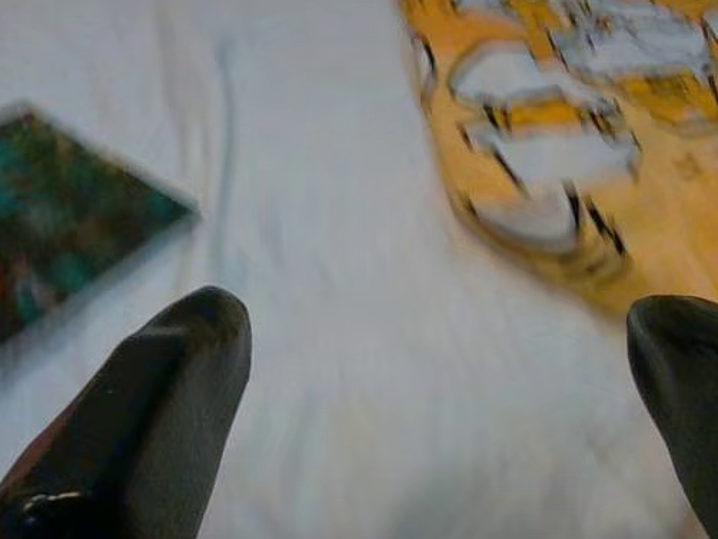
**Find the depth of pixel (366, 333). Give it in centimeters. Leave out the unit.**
28.7

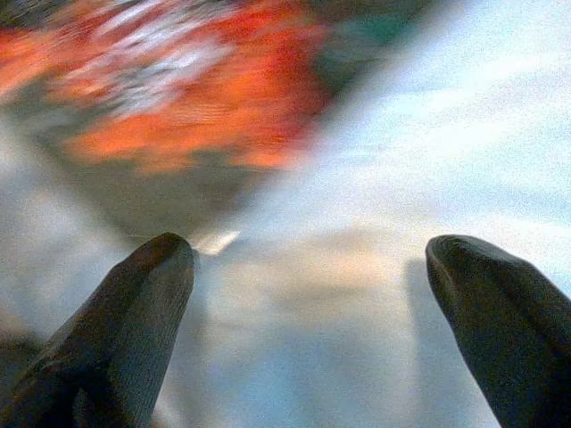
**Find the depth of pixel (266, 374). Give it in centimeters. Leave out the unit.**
11.4

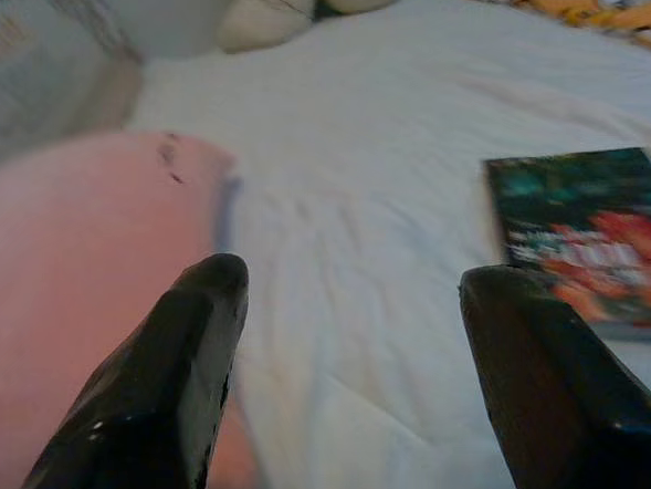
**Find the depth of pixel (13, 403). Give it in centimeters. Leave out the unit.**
20.9

